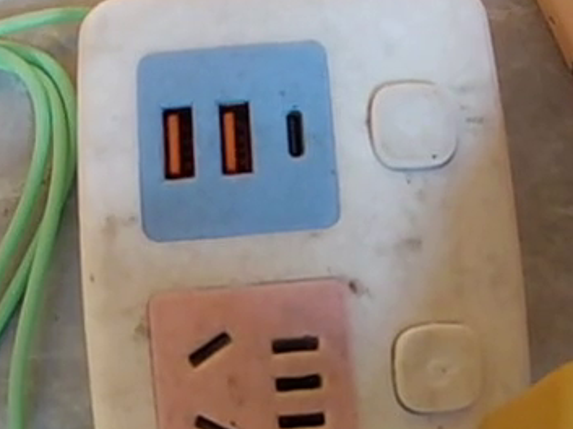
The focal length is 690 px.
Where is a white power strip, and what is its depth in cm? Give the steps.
Pixel: (305, 291)
Edge pixels: (84, 304), (521, 290)
Span in the image = sqrt((521 - 84)^2 + (304 - 290)^2) = 437 px
Physical span: about 7.6 cm
Distance from the camera = focal length * physical span / span in the image = 690 * 7.6 / 437 = 12.0 cm
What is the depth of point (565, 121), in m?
0.15
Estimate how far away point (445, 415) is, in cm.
11.4
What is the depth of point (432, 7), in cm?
12.0
